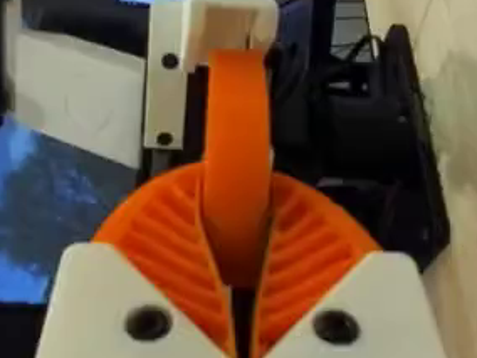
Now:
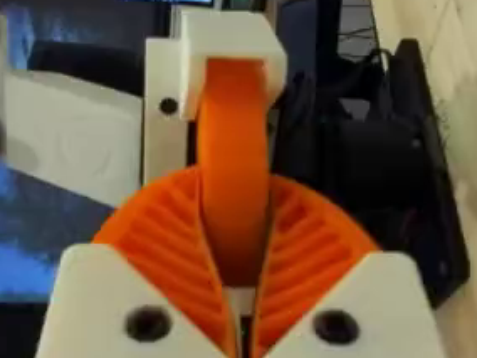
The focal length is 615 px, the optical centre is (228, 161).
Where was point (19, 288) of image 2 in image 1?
[10, 290]
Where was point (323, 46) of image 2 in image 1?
[317, 43]
